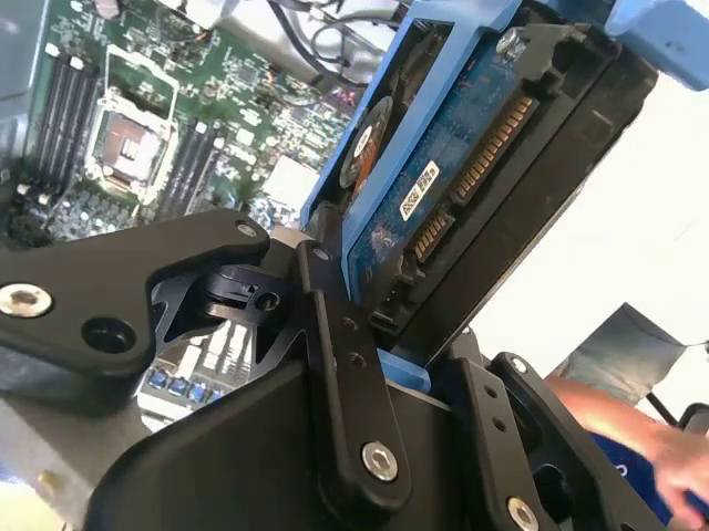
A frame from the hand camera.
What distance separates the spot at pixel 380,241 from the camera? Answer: 11.5 cm
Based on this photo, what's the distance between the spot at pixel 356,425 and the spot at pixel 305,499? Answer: 1.3 cm
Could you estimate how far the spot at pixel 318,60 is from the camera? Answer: 40.6 cm
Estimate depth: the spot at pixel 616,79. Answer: 7.8 cm
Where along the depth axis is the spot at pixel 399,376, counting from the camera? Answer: 10.2 cm
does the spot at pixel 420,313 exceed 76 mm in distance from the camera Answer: yes
